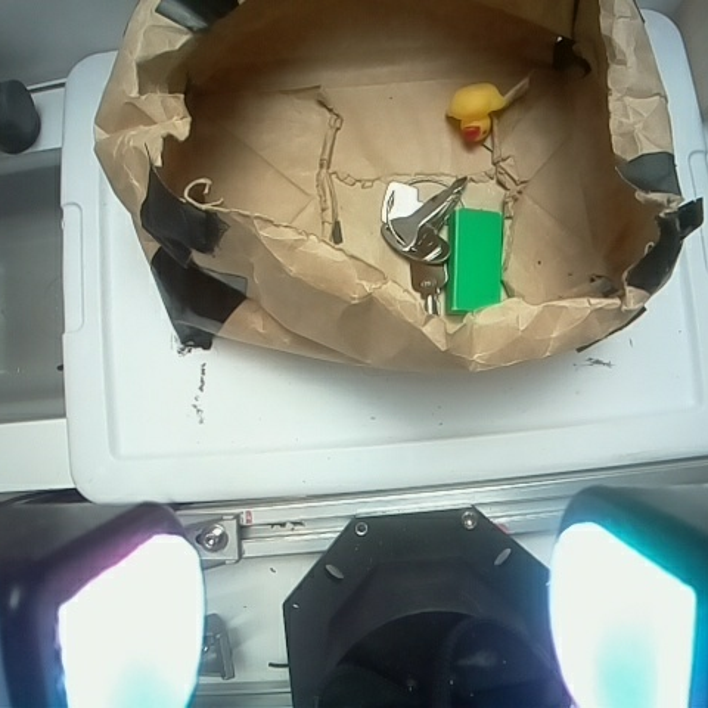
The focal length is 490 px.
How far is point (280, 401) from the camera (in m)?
0.29
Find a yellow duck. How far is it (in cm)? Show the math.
Location: (472, 108)
Edges: (464, 87), (498, 112)
Size in the image = √((498 - 464)² + (112 - 87)²) = 42 px
Real size ≈ 2.4 cm
Distance = focal length × real size / size in the image = 490 × 2.4 / 42 = 28.0 cm
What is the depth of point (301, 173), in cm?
30.0
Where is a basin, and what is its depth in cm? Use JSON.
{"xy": [11, 303], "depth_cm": 31.7}
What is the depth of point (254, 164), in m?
0.30
